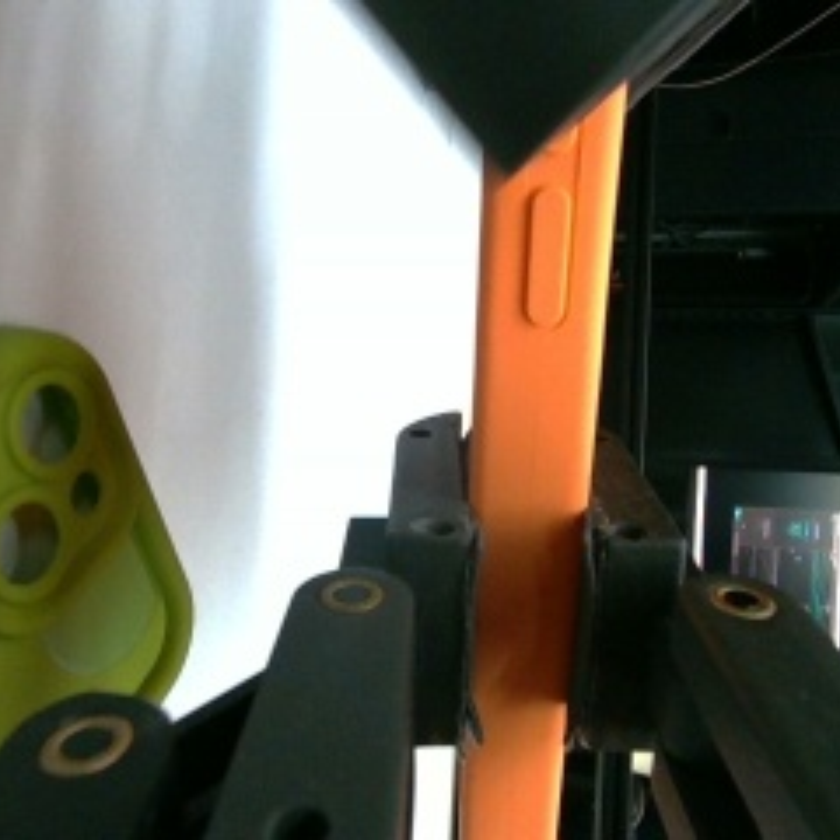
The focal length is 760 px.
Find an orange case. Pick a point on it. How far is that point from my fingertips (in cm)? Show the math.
Where the fingertips would meet: pixel (486, 478), depth ~ 11.2 cm
Orange case: pixel (547, 204), depth ~ 7.4 cm
Forward = object depth - fingertip depth = 7.4 - 11.2 = -3.8 cm
Right of the fingertips ~ 0.3 cm
Down from the fingertips ~ -3.0 cm
Straight-line distance = sqrt(forward**2 + right**2 + down**2) = sqrt((-3.8)**2 + 0.3**2 + (-3.0)**2) = 4.9 cm
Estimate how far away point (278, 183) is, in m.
0.207
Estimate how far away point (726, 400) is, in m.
1.563
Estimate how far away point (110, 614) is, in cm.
13.0
